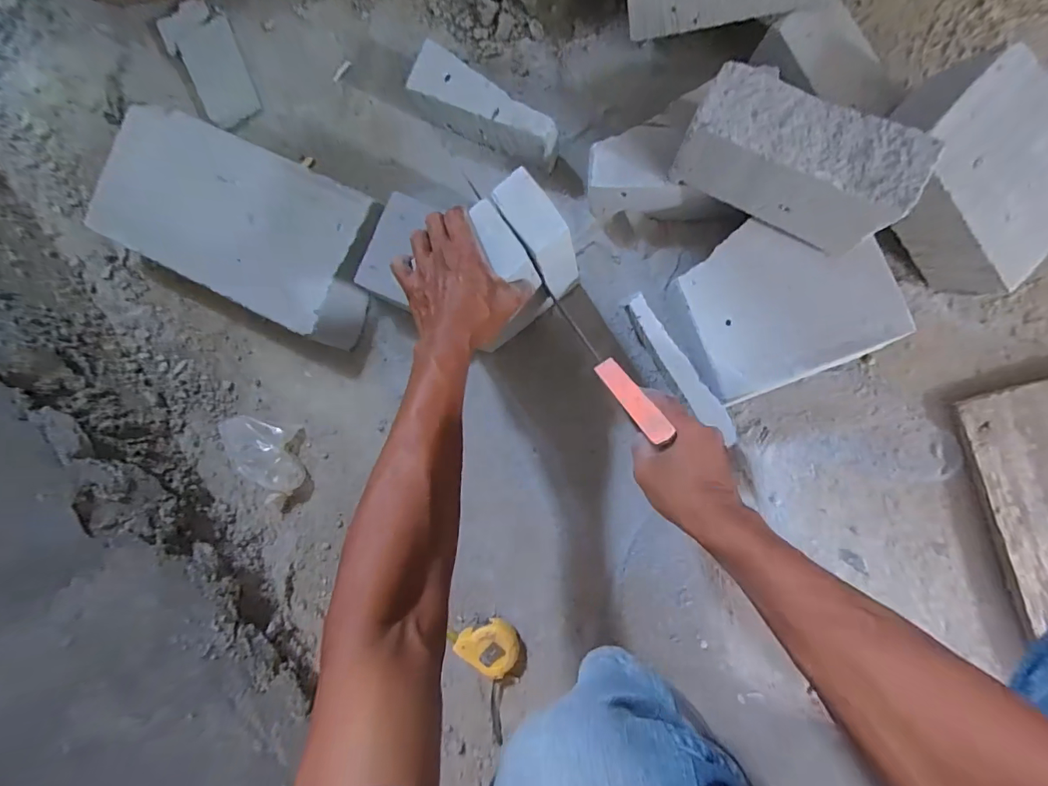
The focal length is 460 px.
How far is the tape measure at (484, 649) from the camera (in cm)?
59.9
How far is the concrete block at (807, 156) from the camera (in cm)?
45.0
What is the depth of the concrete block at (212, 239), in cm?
64.2
